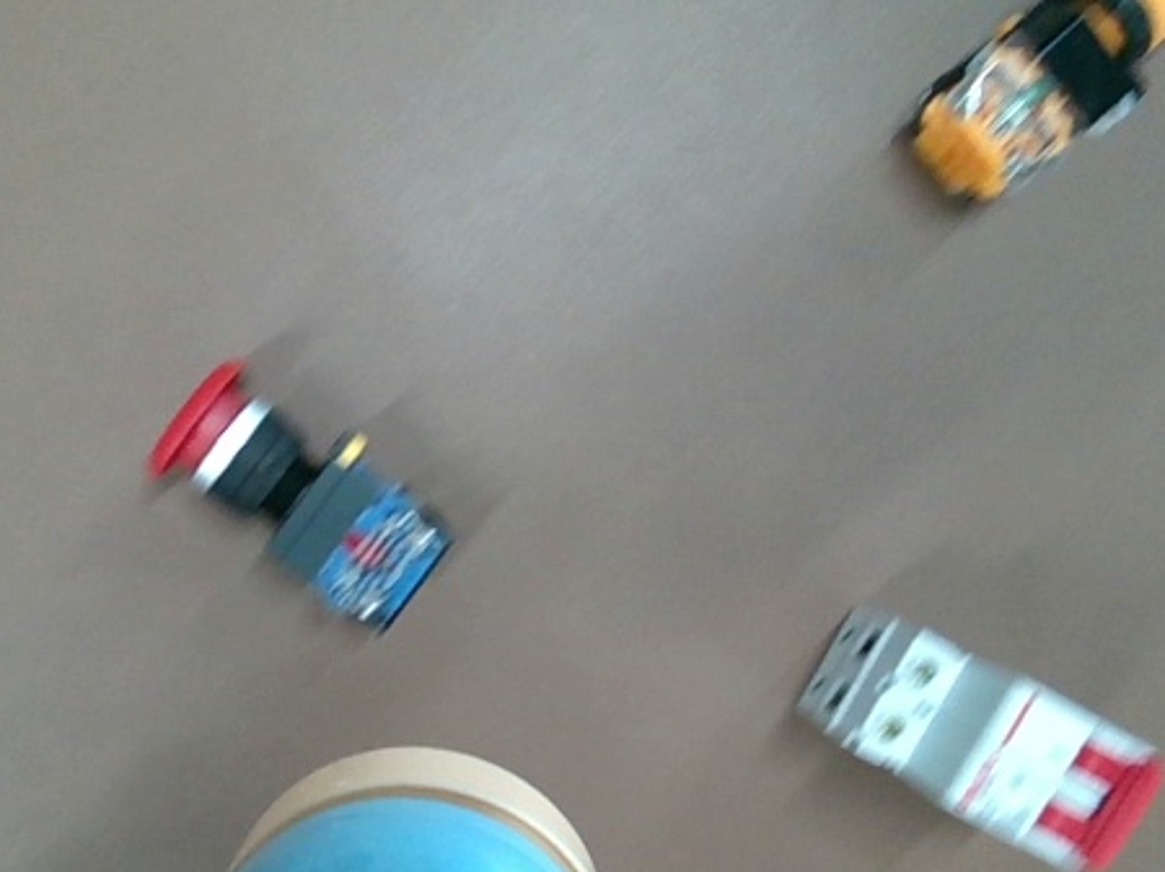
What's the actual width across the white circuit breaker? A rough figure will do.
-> 4 cm
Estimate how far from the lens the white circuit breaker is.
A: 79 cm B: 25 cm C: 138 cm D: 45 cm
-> B
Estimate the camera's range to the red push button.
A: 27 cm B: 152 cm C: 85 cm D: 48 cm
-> A
